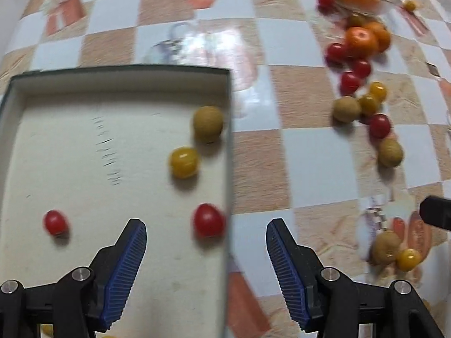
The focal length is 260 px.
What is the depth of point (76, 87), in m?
0.207
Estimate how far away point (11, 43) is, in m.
0.240
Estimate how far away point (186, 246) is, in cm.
17.9
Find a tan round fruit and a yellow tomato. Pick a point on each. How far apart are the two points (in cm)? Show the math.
Tan round fruit: at (207, 123), depth ~ 18.5 cm
Yellow tomato: at (183, 161), depth ~ 17.8 cm
Offset in the image plane ~ 3.2 cm
Depth offset = 18.5 - 17.8 = 0.7 cm
Distance = sqrt(offset in the image plane**2 + depth offset**2) = sqrt(3.2**2 + 0.7**2) = 3.3 cm
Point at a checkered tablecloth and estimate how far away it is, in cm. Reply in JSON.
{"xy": [308, 164], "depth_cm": 20.0}
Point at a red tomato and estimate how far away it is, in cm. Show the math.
Position in the image: (209, 219)
Opposite edges: (209, 203), (209, 238)
Size in the image = 238 - 203 = 35 px
True size ~ 2.4 cm
Depth = focal length * true size / size in the image = 260 * 2.4 / 35 = 17.8 cm
